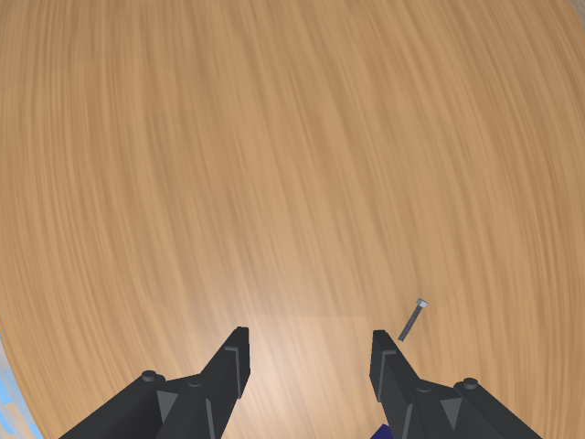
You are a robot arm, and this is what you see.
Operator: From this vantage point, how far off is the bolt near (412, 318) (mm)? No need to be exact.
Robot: 131
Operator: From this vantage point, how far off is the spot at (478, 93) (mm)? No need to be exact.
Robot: 132
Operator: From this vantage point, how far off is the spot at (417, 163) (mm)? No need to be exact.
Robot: 134
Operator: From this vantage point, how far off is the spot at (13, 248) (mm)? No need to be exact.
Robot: 147
